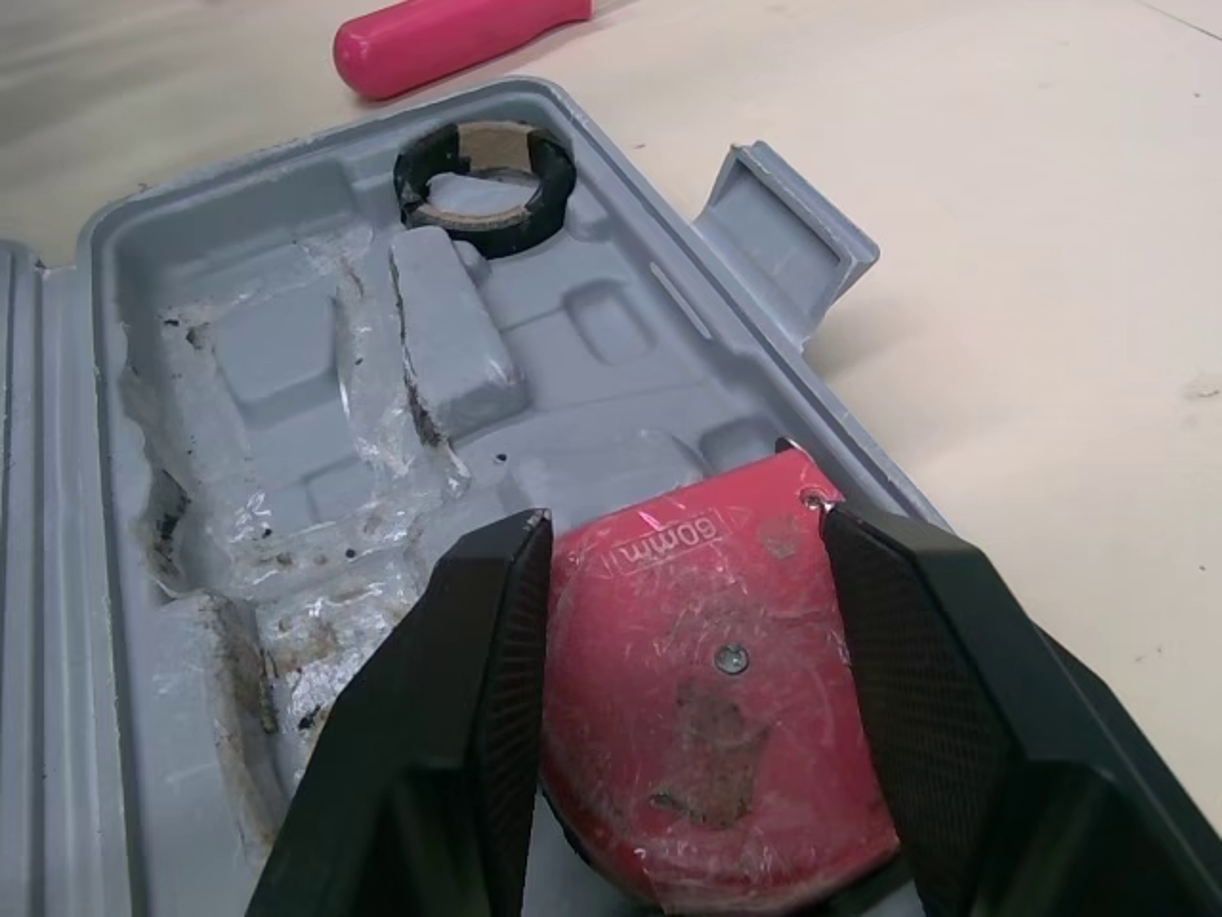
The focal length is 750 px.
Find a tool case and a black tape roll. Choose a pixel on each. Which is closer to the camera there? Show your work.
Tool case: pixel (273, 392), depth ≈ 16.2 cm
Black tape roll: pixel (478, 148), depth ≈ 19.8 cm
Compare the depths: 16.2 < 19.8
Answer: tool case
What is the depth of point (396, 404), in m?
0.16
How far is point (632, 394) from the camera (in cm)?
15.2
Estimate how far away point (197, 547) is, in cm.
13.6
